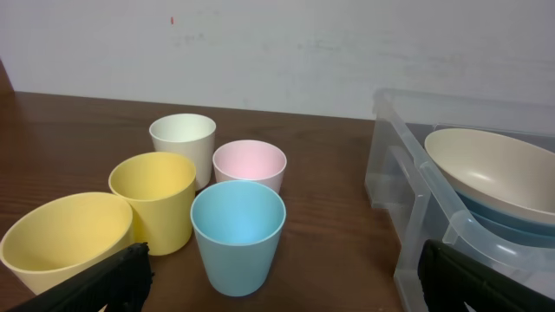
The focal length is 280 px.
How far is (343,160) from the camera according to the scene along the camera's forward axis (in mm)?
469

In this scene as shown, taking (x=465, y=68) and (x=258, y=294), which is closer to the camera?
(x=258, y=294)

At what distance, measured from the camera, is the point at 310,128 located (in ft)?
1.83

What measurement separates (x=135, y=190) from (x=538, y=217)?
381 mm

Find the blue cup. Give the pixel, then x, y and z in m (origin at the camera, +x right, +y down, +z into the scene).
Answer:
(238, 234), at (-0.041, 0.079, 0.285)

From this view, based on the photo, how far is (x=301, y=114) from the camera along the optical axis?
2.009 ft

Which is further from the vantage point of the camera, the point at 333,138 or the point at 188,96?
the point at 188,96

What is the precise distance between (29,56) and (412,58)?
76.7 cm

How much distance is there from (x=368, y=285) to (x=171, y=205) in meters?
0.20

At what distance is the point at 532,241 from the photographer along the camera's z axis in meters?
0.27

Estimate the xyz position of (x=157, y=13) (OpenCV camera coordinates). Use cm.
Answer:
(-22.7, -26.7, 51.9)

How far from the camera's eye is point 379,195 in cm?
37.0

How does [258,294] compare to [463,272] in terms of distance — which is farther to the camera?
[258,294]

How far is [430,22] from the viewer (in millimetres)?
514

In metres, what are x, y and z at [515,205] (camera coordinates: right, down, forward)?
(0.217, 0.045, 0.256)

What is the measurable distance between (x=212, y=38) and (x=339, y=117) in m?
0.31

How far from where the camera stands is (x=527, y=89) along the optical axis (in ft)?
1.88

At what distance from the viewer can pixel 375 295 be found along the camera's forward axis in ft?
0.87
